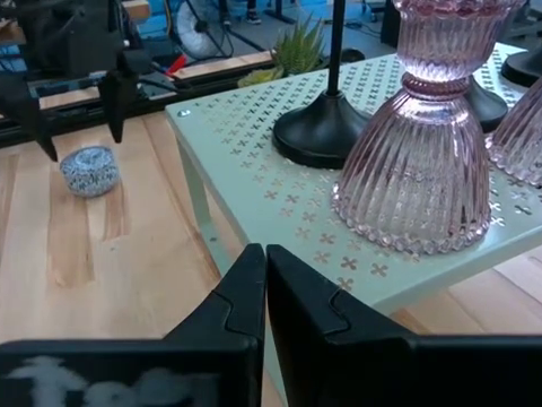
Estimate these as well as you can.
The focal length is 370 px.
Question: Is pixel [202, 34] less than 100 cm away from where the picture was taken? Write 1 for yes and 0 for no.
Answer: 0

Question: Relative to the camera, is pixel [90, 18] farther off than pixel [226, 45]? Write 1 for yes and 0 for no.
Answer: 0

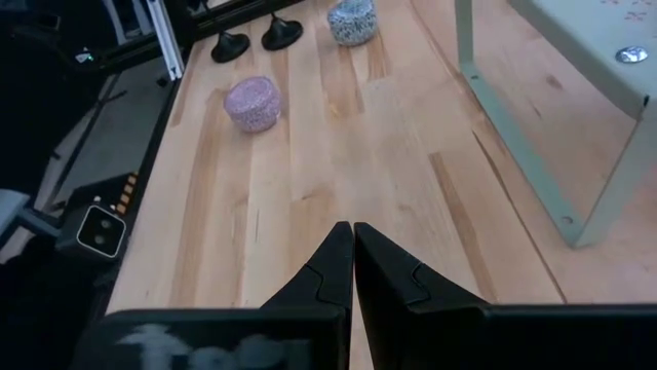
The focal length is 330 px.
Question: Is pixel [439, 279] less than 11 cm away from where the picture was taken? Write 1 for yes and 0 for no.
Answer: 1

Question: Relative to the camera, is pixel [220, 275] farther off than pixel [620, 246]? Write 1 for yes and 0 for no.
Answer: 1

